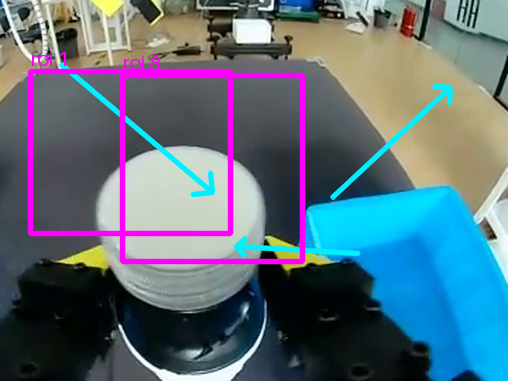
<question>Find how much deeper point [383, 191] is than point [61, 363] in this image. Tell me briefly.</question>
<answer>In this image, point [383, 191] is behind point [61, 363] by roughly 30.2 cm.</answer>
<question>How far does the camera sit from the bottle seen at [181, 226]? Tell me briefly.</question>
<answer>From the viewpoint of this photo, the bottle seen at [181, 226] is 7.0 cm away.</answer>
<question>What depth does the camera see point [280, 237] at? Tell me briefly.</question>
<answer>From the lens, point [280, 237] is about 30.0 cm away.</answer>
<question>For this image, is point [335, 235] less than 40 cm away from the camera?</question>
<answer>Yes.</answer>
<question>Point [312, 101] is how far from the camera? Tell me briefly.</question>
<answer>Point [312, 101] lies at roughly 48.7 cm from the camera.</answer>
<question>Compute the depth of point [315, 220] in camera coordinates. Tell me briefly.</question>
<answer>Looking through the camera, point [315, 220] is about 23.6 cm away.</answer>
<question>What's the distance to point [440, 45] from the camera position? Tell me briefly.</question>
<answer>In camera coordinates, point [440, 45] has a depth of 323.3 cm.</answer>
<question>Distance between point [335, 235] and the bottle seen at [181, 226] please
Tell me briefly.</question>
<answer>From point [335, 235] to the bottle seen at [181, 226] it is 21.1 cm.</answer>
